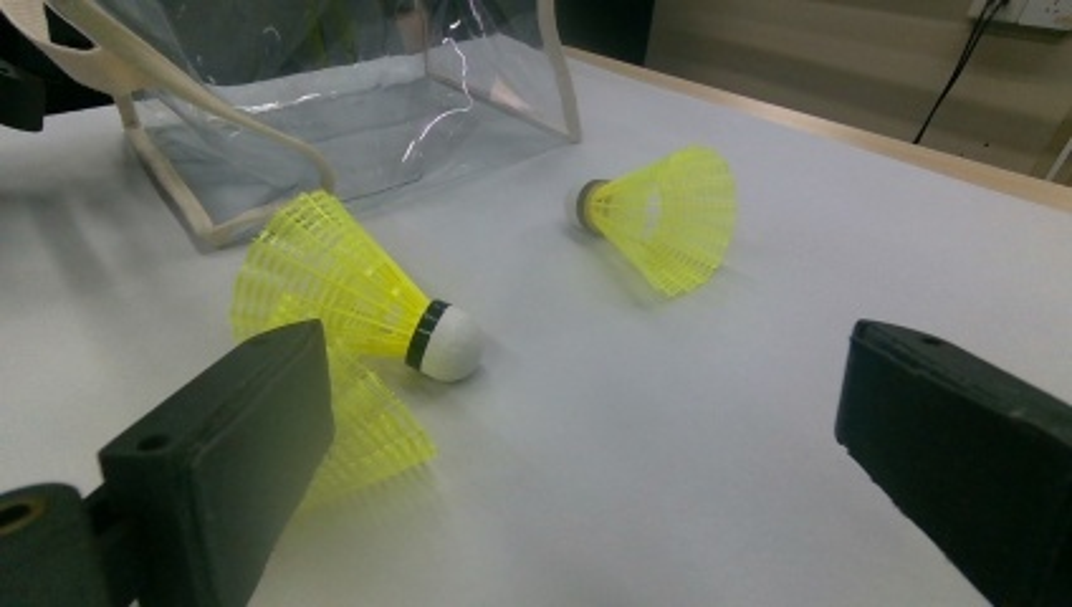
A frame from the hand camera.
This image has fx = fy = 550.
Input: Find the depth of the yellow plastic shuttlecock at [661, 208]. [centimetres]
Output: Estimated at 26.7 centimetres.
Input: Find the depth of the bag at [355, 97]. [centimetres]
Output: Estimated at 45.0 centimetres.
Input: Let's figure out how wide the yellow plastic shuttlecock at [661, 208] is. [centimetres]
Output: It's about 5.9 centimetres across.
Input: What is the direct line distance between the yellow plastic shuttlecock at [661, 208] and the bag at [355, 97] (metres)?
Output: Roughly 0.304 metres in a straight line.
